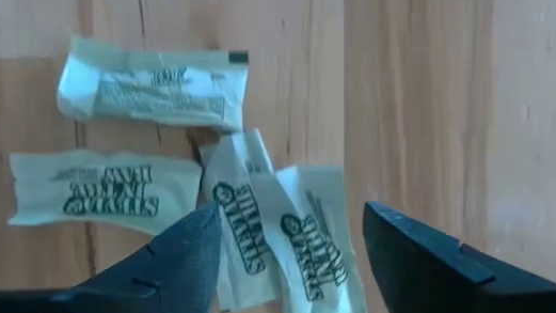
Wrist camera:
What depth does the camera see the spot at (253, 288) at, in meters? 0.123
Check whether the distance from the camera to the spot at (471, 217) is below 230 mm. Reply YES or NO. YES
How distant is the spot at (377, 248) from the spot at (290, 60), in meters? 0.068
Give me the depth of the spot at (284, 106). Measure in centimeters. 12.3
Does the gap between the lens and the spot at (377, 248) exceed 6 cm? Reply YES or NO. YES
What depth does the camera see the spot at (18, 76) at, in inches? 4.6
